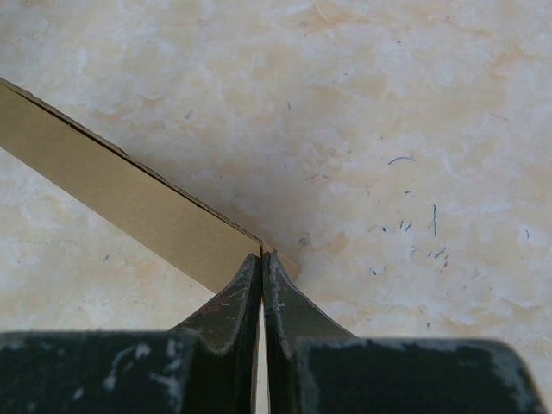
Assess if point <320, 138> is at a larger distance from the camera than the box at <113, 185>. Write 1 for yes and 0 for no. 1
